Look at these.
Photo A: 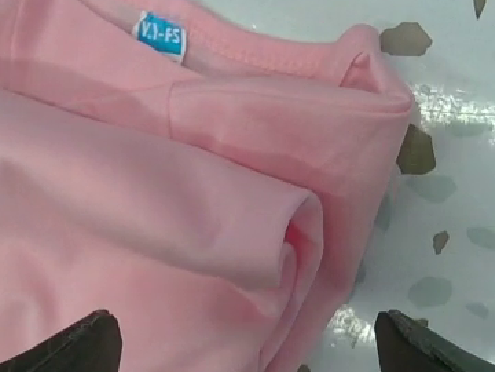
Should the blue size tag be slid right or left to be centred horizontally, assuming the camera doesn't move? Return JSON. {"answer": "right"}
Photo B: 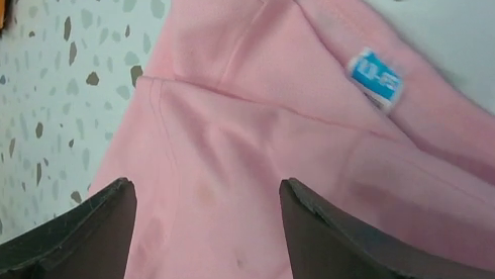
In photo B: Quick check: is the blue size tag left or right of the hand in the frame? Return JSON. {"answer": "right"}
